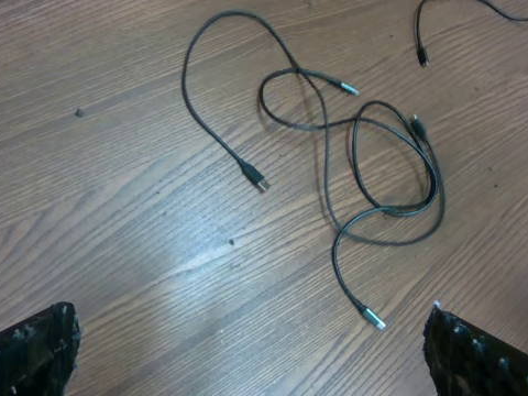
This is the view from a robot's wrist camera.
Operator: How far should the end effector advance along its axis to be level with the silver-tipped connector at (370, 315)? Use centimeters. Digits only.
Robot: 25
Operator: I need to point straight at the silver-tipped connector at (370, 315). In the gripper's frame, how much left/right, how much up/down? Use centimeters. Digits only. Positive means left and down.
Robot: -14, 24
